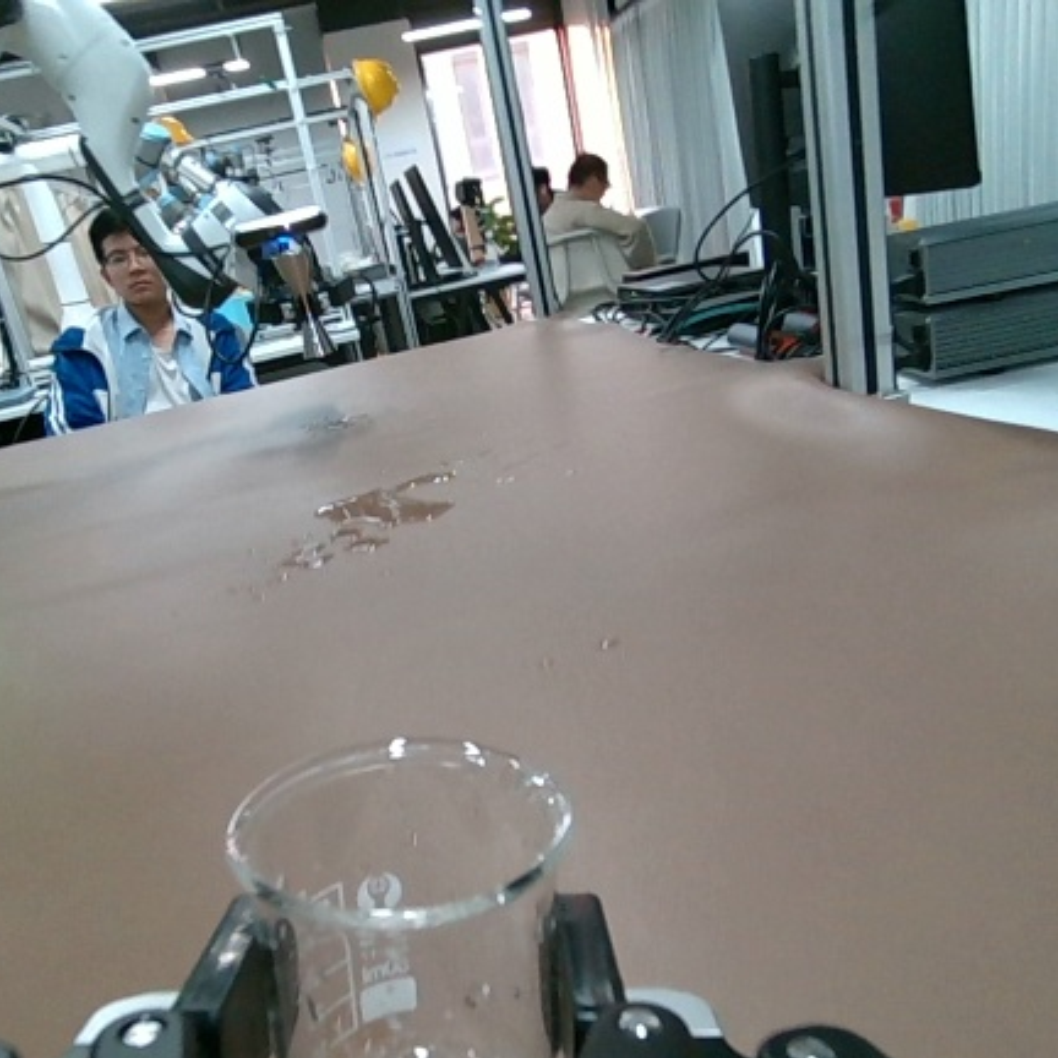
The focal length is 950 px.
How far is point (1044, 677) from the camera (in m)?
0.34
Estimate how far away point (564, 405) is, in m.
1.01
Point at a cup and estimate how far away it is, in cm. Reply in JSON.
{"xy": [395, 863], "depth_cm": 15.8}
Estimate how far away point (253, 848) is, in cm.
14.0
